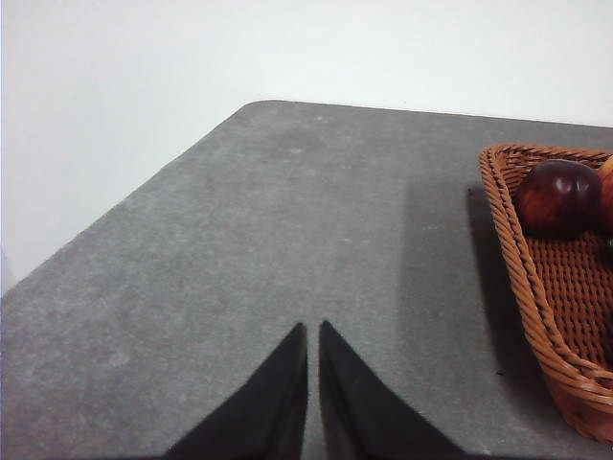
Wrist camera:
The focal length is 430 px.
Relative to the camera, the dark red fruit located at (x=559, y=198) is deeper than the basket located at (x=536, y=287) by 10.3 cm.
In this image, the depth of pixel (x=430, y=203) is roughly 44.0 cm.
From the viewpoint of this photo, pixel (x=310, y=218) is 41.0 cm away.
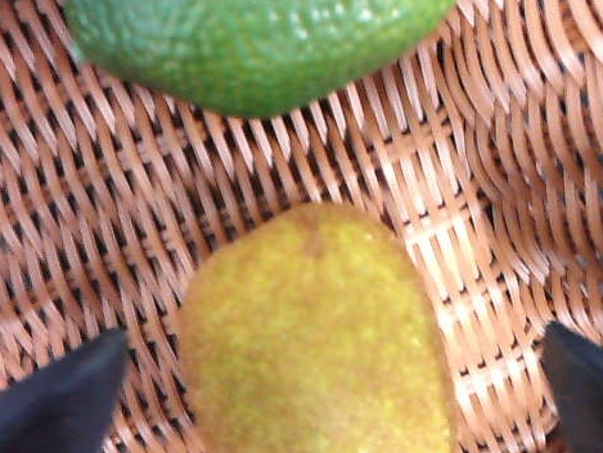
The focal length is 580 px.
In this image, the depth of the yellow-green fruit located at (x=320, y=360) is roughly 11.5 cm.
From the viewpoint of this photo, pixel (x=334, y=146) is 15.3 cm away.
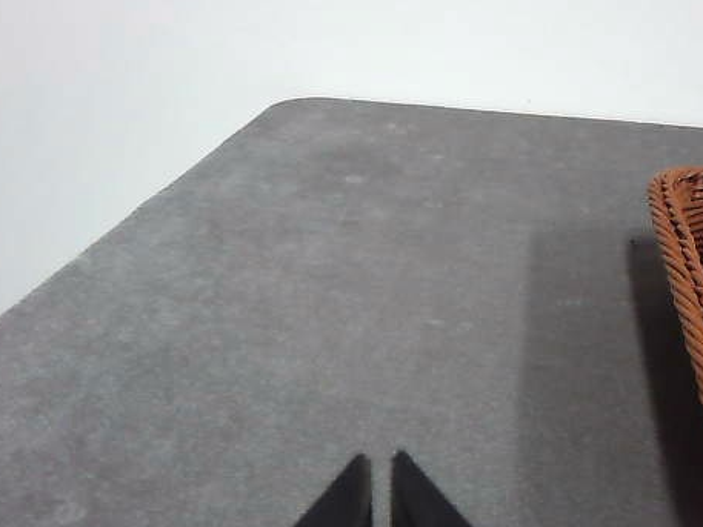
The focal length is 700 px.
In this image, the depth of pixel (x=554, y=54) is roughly 68.8 cm.
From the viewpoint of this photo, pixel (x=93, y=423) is 30.4 cm away.
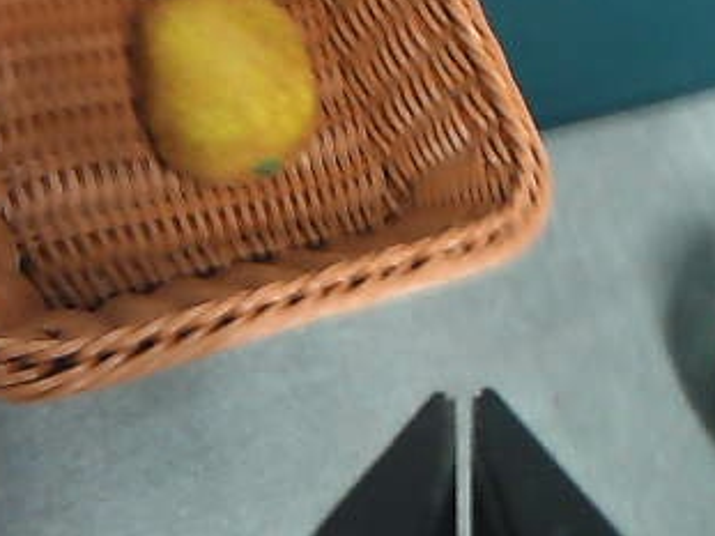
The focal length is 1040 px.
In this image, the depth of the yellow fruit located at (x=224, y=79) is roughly 33.1 cm.
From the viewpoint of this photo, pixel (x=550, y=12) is 44.0 cm away.
